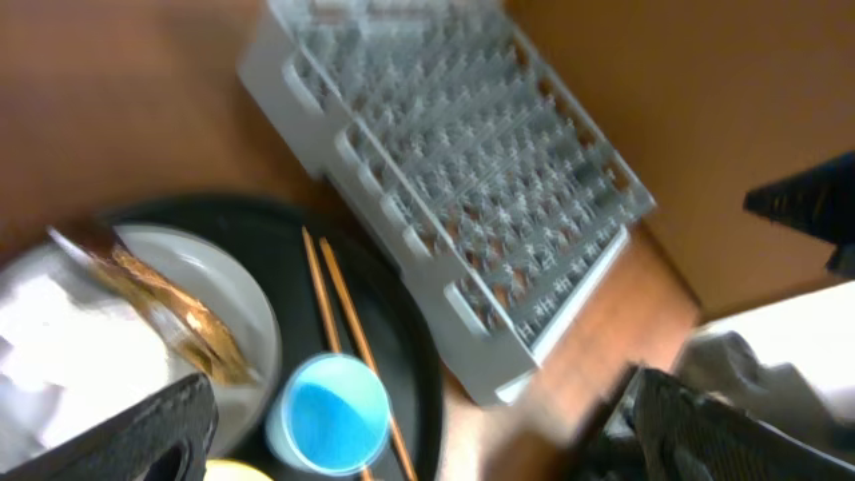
(1) Is the blue cup at a distance of less than 35 cm from the tips of the gripper fingers?
(A) No
(B) Yes
Solution: (B) Yes
